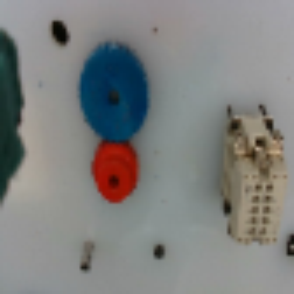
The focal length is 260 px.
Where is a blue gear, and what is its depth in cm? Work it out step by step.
Position in the image: (113, 85)
Endpoints: (113, 43), (113, 138)
Size in pixels = 138 - 43 = 95 px
Physical size ≈ 10.4 cm
Distance = focal length × physical size / size in pixels = 260 × 10.4 / 95 = 28.5 cm
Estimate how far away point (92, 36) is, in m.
0.28
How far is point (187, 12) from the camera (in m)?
0.27
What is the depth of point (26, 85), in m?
0.31
